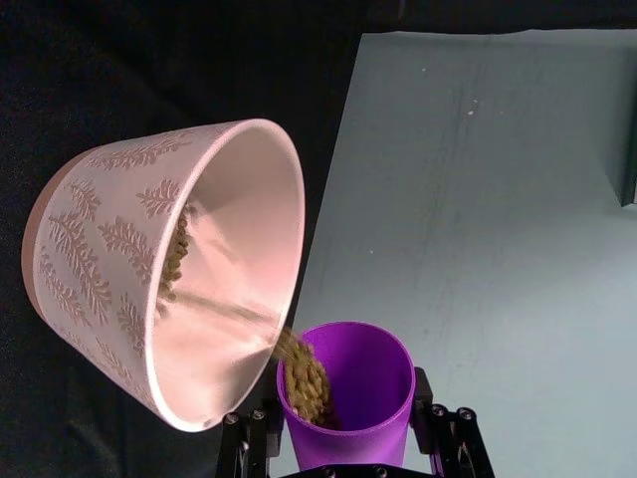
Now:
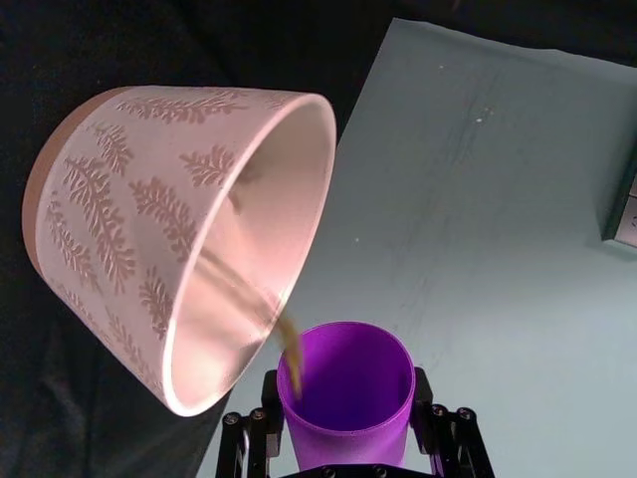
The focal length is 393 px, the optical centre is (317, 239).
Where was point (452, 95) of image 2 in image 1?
[439, 94]
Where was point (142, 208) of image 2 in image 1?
[111, 245]
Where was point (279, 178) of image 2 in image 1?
[256, 202]
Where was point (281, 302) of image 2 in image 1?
[280, 316]
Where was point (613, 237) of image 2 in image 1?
[632, 201]
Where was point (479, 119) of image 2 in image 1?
[470, 112]
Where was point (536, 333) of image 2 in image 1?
[573, 313]
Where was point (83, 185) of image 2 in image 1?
[63, 236]
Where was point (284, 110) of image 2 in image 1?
[222, 138]
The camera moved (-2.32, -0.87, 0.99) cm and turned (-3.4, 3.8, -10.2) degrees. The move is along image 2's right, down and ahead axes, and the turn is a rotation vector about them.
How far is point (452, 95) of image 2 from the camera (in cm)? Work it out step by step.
Match in image 1: (439, 94)
Lens distortion: small
With the camera's turn undone = (439, 94) rotated by (3.4, -3.8, 10.2) degrees = (439, 92)
Parallax in x = 439 - 452 = -13 px
Pixels from centre = 439 - 317 = 122 px
Depth = (focal length * move right - pixels from centre * move ahead) / parallax = (393 * (-2.32) - 122 * 0.99) / (-13) = (-911.76 - 120.78) / (-13) = -1032.54 / (-13) = 79.4 cm
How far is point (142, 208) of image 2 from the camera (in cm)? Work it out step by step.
Match in image 1: (111, 245)
Lens distortion: small
With the camera's turn undone = (111, 245) rotated by (3.4, -3.8, 10.2) degrees = (80, 181)
Parallax in x = 80 - 142 = -62 px
Pixels from centre = 80 - 317 = -237 px
Depth = (focal length * move right - pixels from centre * move ahead) / parallax = (393 * (-2.32) - (-237) * 0.99) / (-62) = (-911.76 - (-234.63)) / (-62) = -677.13 / (-62) = 10.9 cm
